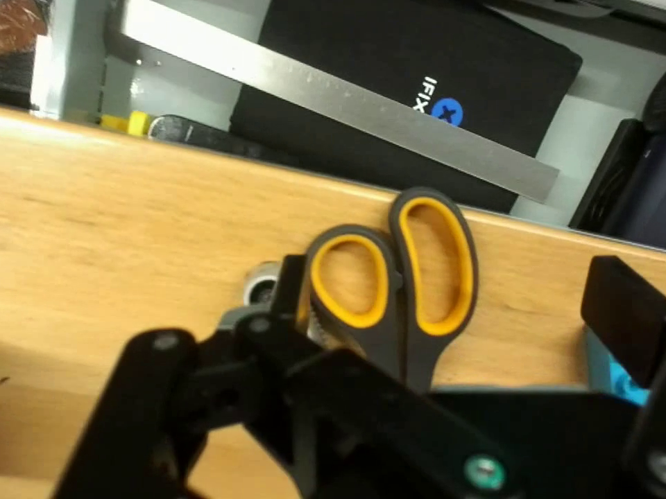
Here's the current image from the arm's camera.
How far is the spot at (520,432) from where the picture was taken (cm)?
Around 8 cm.

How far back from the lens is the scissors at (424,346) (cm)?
Around 22 cm.

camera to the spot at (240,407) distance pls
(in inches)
Around 5 in.

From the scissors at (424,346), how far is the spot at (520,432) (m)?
Around 0.14 m.

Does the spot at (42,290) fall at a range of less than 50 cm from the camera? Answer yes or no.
Yes.

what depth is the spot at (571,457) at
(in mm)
Around 78 mm.

